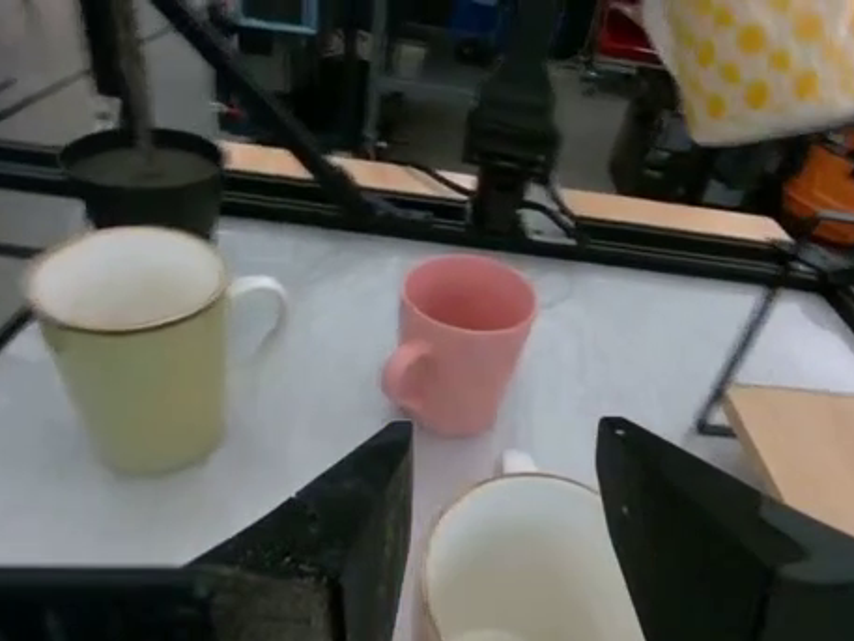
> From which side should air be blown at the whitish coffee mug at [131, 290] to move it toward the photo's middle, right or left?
left
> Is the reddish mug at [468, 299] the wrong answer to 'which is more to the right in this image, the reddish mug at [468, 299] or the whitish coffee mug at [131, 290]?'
no
